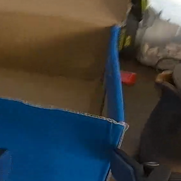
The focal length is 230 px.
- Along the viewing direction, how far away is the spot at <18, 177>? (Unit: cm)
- 18.4 cm.
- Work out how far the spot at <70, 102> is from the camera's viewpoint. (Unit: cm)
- 32.1 cm.
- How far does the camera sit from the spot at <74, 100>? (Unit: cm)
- 32.3 cm.
